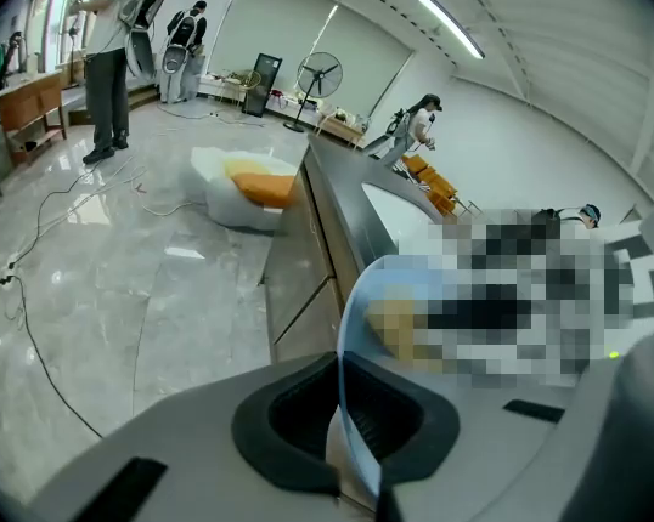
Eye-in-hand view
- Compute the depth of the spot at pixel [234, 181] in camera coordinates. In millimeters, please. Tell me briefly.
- The depth of the spot at pixel [234, 181] is 780 mm.
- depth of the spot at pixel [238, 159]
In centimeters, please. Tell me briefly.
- The spot at pixel [238, 159] sits 110.0 cm from the camera.
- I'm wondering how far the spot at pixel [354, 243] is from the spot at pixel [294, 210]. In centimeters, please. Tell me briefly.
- The spot at pixel [294, 210] and the spot at pixel [354, 243] are 29.9 cm apart.
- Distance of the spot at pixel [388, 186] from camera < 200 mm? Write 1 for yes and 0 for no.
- 0
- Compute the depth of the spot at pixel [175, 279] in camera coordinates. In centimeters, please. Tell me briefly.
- In camera coordinates, the spot at pixel [175, 279] has a depth of 69.5 cm.
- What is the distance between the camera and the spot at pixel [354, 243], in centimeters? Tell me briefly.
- In camera coordinates, the spot at pixel [354, 243] has a depth of 21.9 cm.
